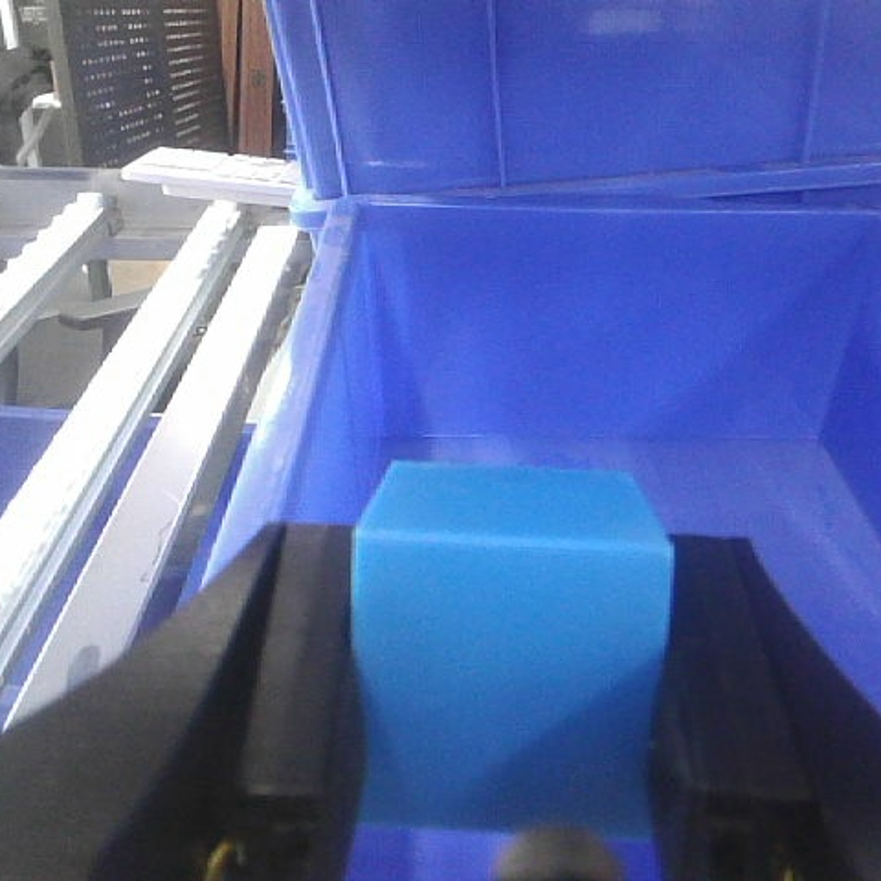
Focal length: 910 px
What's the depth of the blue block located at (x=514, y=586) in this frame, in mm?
96
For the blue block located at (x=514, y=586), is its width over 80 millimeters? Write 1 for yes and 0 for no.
0
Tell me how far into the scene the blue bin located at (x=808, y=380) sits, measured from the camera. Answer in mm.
604
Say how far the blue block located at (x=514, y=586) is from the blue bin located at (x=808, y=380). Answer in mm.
553
